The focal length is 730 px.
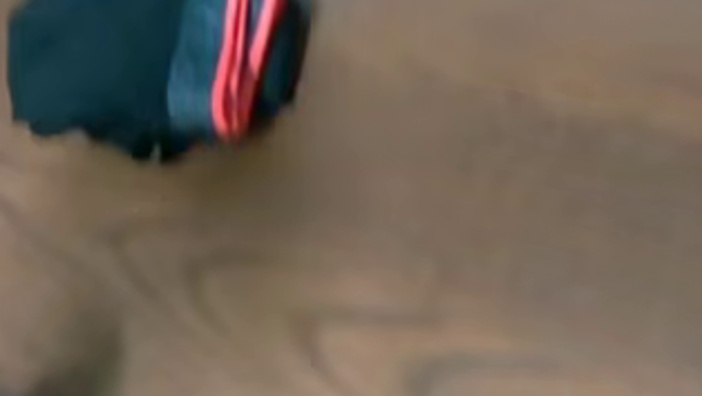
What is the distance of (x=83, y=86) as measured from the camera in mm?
607

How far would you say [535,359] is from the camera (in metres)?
0.435

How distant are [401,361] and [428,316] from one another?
0.111 feet

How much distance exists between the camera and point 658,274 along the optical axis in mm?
429

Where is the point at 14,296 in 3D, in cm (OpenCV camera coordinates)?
(-27.5, 8.1, 63.9)

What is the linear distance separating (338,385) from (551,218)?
0.588ft

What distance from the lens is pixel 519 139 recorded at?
51.9cm

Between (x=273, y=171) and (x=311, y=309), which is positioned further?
(x=273, y=171)

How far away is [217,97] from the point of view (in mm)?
580

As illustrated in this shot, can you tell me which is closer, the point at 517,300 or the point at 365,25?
the point at 517,300

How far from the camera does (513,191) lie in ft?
1.639

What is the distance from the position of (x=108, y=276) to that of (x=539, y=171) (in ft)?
1.154

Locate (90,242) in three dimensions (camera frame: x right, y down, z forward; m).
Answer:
(-0.213, 0.037, 0.636)

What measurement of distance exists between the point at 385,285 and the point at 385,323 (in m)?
0.028

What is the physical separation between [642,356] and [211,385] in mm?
290

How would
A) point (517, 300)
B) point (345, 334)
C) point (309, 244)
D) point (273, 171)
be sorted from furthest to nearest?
point (273, 171) → point (309, 244) → point (345, 334) → point (517, 300)

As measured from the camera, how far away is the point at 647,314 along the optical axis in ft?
1.378

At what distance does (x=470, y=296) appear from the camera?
1.554ft

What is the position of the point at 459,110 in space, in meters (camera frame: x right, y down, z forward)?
(0.085, -0.067, 0.554)

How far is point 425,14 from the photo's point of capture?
62.0 cm

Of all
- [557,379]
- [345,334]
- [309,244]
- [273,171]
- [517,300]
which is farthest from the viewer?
[273,171]

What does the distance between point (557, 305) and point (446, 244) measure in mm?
91

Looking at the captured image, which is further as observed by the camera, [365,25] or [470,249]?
[365,25]
